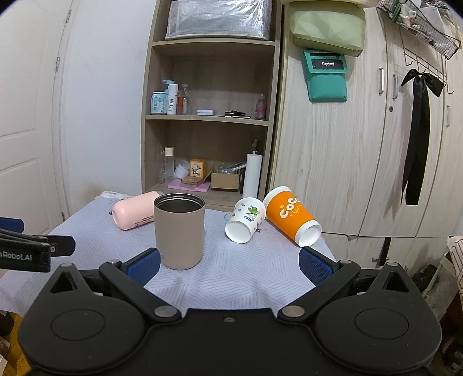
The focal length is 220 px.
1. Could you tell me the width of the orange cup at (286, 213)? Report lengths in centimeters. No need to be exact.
7
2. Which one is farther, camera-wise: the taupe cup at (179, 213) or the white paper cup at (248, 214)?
white paper cup
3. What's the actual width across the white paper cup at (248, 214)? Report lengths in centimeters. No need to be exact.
6
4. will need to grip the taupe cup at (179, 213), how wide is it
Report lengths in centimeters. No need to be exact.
7
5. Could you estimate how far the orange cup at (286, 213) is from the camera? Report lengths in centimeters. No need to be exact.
43
